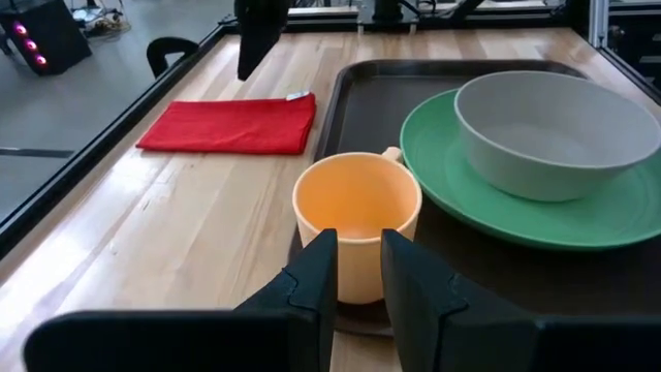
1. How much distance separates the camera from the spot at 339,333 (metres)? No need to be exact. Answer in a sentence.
I'd estimate 0.25 metres.
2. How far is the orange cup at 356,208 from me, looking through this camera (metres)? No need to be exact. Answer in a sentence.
Its depth is about 0.28 metres.
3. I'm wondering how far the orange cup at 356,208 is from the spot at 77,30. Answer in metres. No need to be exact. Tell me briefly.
3.75 metres
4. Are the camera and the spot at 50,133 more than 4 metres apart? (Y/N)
N
